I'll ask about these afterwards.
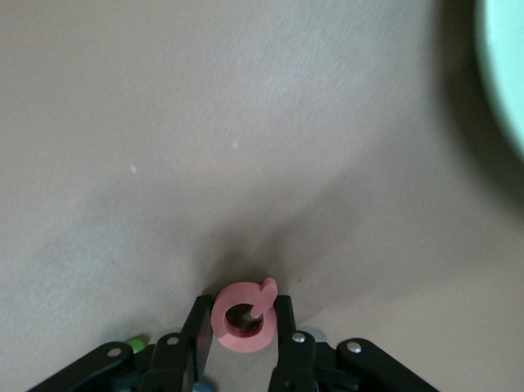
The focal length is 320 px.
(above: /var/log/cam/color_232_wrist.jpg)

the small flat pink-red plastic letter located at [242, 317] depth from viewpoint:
16.0 centimetres
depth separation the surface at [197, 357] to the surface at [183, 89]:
2.0 centimetres
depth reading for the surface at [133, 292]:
15.8 centimetres
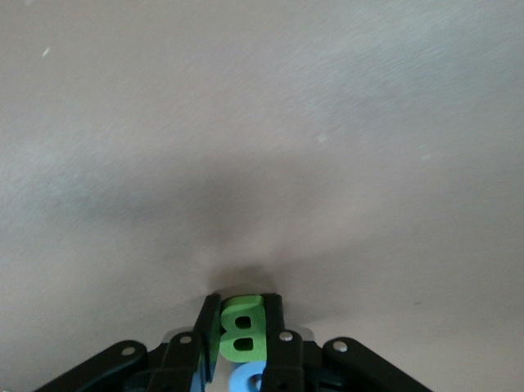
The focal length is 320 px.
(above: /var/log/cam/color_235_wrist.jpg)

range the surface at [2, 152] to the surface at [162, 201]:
7.7 centimetres
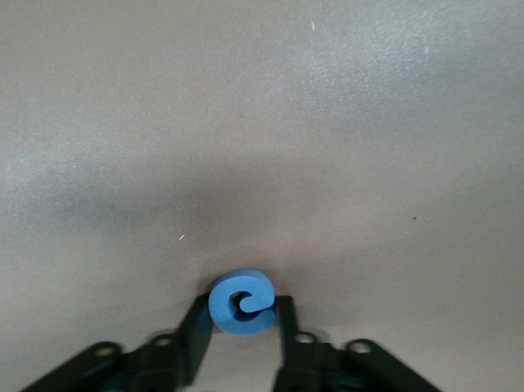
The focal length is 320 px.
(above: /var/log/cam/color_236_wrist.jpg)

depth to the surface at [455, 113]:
13.9 centimetres
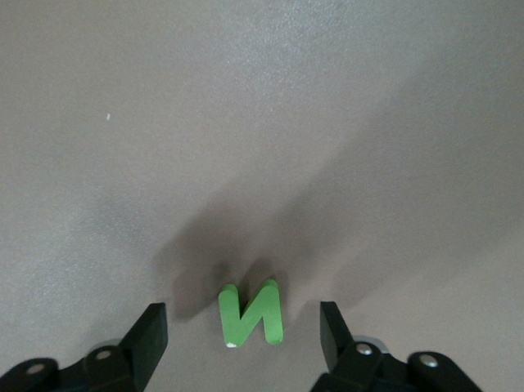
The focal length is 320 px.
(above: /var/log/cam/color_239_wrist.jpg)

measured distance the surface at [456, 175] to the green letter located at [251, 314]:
12.4 centimetres
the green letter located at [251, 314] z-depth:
15.8 centimetres
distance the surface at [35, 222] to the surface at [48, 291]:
3.6 centimetres
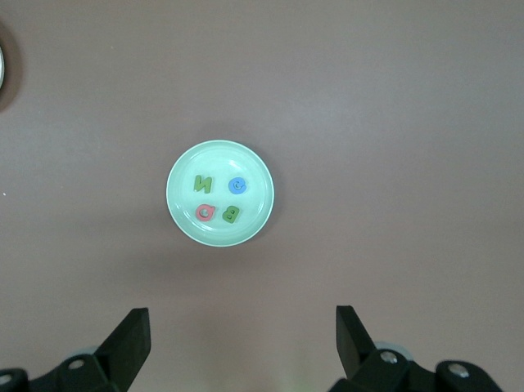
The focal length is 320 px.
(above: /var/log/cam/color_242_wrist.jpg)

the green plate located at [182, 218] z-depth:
59.9 centimetres
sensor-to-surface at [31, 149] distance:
60.0 centimetres
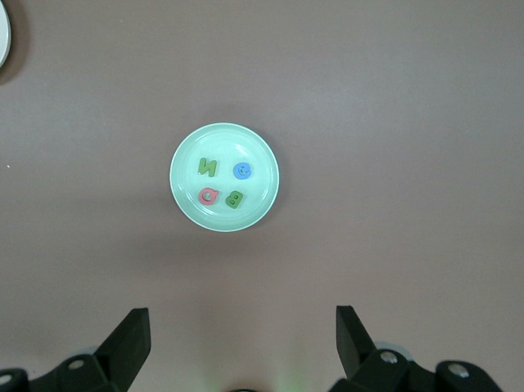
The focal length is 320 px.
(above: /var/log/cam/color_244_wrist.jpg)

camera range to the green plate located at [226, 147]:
58.5 centimetres
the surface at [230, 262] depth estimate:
62.6 centimetres
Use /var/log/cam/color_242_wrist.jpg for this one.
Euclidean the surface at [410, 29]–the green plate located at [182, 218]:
54.3 centimetres
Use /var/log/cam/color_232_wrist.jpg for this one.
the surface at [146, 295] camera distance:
15.8 centimetres
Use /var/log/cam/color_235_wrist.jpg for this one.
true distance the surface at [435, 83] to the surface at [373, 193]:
5.6 centimetres
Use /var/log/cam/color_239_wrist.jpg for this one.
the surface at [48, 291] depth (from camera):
15.8 centimetres
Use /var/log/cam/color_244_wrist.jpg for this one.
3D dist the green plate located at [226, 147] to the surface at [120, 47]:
26.1 centimetres
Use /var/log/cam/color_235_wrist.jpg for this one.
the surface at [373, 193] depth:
15.0 centimetres
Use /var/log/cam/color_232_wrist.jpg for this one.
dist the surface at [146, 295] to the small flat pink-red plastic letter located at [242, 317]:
5.0 centimetres
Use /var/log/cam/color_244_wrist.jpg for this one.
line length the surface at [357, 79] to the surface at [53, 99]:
55.9 centimetres
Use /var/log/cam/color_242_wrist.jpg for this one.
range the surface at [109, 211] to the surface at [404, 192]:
57.1 centimetres
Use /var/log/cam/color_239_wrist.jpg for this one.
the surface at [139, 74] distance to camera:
14.3 centimetres
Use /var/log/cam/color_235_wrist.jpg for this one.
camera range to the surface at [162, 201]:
15.0 centimetres
